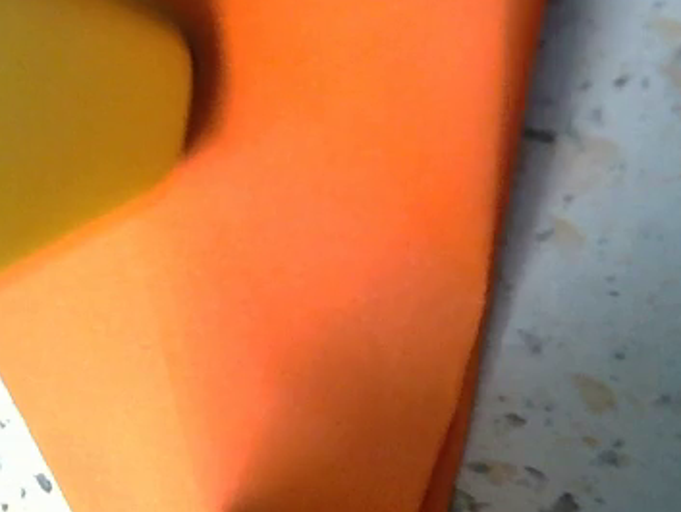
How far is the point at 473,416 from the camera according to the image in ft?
0.226

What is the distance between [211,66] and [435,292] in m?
0.030

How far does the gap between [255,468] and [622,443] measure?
0.127ft

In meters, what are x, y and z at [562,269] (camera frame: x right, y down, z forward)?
(0.017, 0.001, 0.062)

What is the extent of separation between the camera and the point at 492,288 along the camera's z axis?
65 mm

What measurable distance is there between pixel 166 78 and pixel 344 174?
0.059 ft

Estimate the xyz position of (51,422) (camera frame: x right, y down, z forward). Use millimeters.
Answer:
(-42, 24, 105)

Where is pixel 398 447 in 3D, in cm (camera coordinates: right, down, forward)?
(0.5, 1.8, 7.2)

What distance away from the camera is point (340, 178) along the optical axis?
0.068m

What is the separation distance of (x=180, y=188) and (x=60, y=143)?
0.019 meters

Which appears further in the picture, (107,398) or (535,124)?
(107,398)

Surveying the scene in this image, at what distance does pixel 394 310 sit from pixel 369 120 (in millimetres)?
17

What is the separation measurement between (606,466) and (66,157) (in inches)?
2.02

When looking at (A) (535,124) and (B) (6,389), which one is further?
(B) (6,389)

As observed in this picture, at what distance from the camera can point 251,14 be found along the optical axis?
6.8cm

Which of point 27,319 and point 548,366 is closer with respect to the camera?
point 548,366

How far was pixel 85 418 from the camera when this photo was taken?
3.93 inches

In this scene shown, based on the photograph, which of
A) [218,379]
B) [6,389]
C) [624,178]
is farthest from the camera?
[6,389]

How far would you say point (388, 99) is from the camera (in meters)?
0.064

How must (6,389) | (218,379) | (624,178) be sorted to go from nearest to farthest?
(624,178) < (218,379) < (6,389)

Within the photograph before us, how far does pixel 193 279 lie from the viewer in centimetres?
8.2

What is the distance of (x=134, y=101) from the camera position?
0.065 metres

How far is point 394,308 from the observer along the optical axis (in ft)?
0.226
